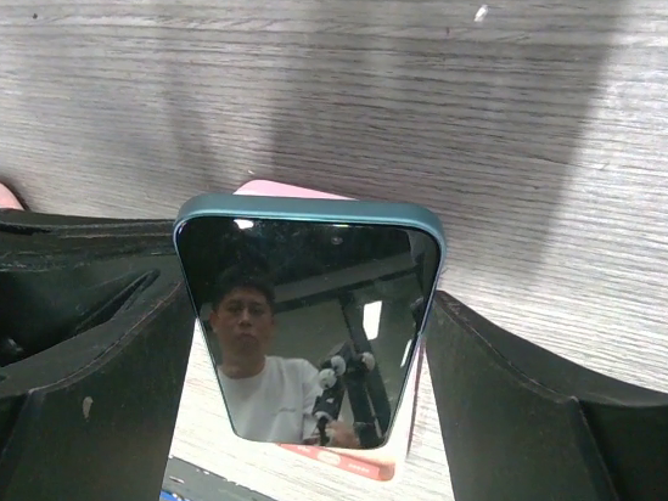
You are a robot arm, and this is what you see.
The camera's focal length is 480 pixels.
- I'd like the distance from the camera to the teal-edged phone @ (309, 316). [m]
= 0.144
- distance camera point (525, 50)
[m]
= 0.121
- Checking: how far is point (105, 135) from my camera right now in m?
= 0.189
